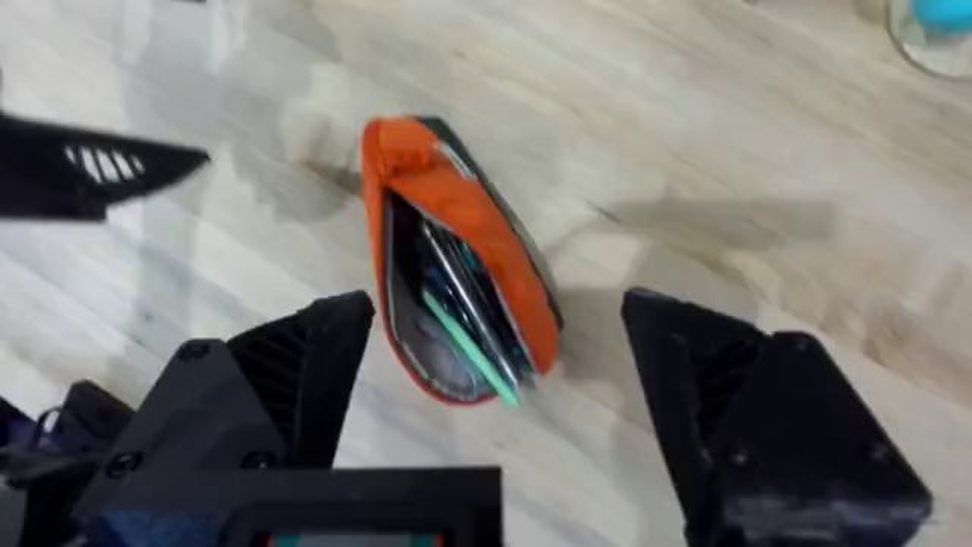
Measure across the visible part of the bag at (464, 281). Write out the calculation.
Actual size ≈ 22.4 cm
Opposite edges: (439, 121), (484, 400)
Size in pixels = √((484 − 439)² + (400 − 121)²) = 283 px
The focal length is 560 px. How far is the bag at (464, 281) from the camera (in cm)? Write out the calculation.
Distance from the camera = focal length × actual size ÷ size in pixels = 560 × 22.4 ÷ 283 = 44.3 cm
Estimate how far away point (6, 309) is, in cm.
55.7
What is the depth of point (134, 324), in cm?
53.0
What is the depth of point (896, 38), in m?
0.396
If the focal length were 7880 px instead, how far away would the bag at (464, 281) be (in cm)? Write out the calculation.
Distance from the camera = focal length × actual size ÷ size in pixels = 7880 × 22.4 ÷ 283 = 623.7 cm
